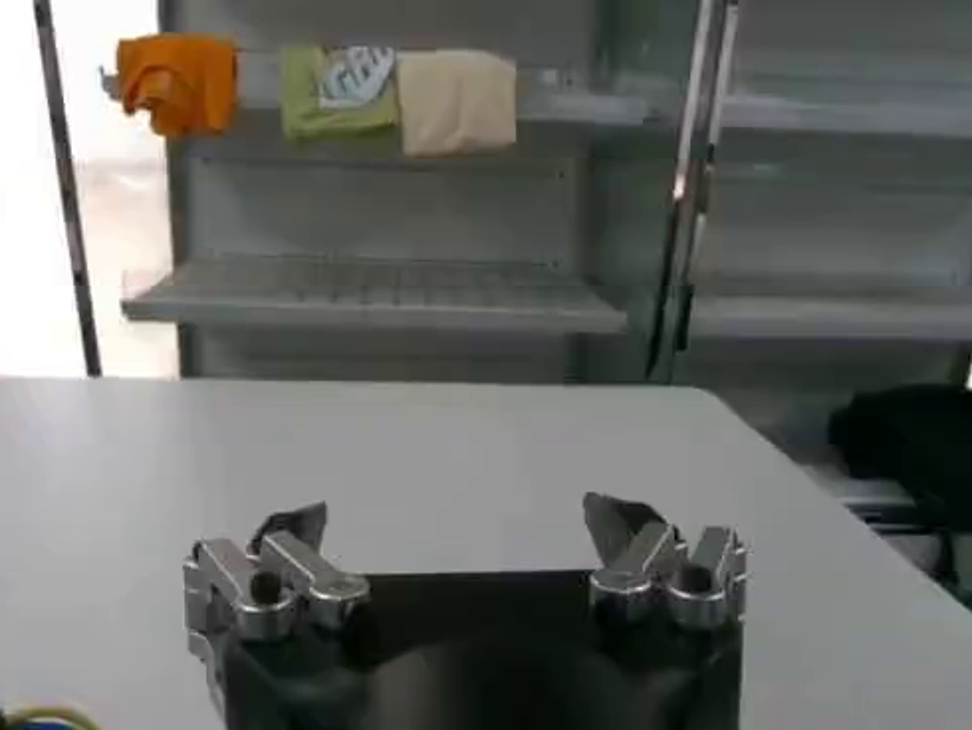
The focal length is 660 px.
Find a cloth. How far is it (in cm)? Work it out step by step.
Pixel: (457, 84)
Edge pixels: (401, 105), (513, 98)
Size in pixels = sqrt((513 - 401)^2 + (105 - 98)^2) = 112 px
Actual size: about 18.3 cm
Depth = focal length * actual size / size in pixels = 660 * 18.3 / 112 = 107.8 cm
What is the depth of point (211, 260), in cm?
144.2
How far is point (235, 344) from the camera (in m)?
1.536
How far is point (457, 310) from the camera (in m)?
1.169
